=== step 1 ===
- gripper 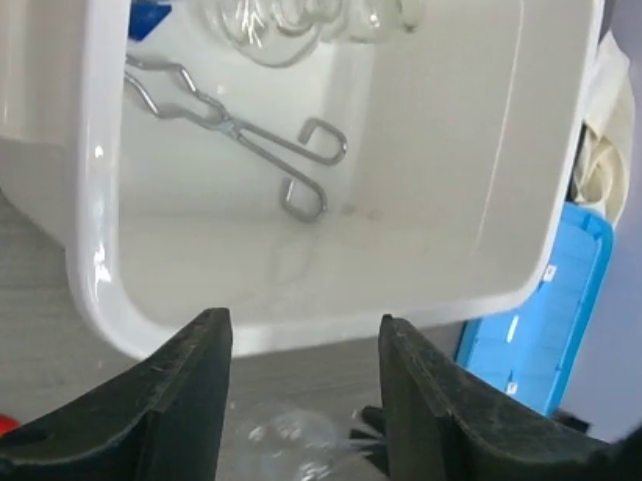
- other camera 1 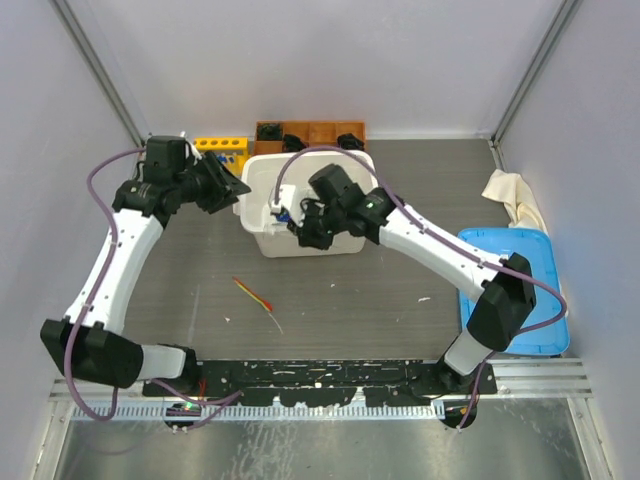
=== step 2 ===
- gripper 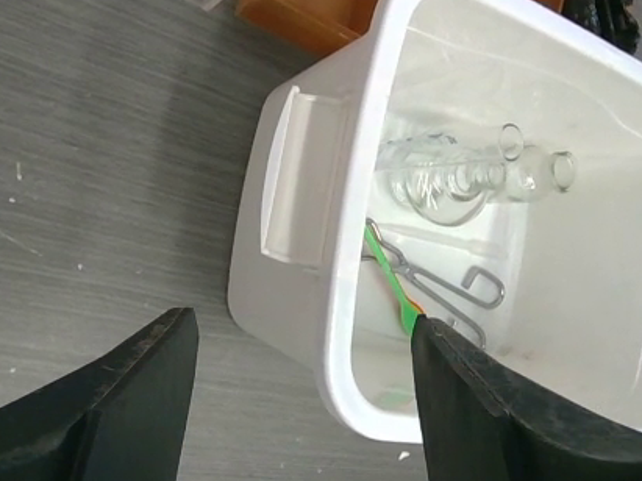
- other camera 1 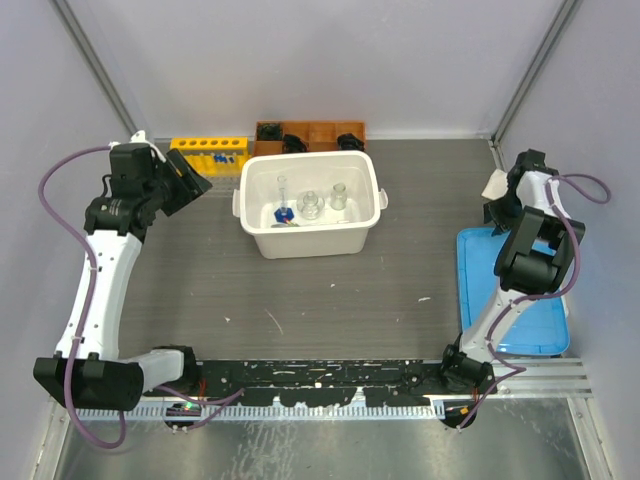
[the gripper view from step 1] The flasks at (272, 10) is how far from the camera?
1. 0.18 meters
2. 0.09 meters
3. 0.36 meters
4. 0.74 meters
3
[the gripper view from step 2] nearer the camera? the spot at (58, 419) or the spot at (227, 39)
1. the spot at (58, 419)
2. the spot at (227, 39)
1
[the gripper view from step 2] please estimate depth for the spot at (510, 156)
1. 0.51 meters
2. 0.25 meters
1
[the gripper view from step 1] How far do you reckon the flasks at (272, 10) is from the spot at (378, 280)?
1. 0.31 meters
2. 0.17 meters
2
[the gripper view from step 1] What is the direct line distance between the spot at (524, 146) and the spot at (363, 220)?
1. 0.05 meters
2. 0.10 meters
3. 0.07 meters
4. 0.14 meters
4
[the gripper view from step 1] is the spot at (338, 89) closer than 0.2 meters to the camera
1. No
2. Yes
1
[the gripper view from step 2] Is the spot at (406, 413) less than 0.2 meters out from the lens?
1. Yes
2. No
2
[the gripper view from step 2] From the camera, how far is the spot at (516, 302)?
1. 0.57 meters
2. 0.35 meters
1
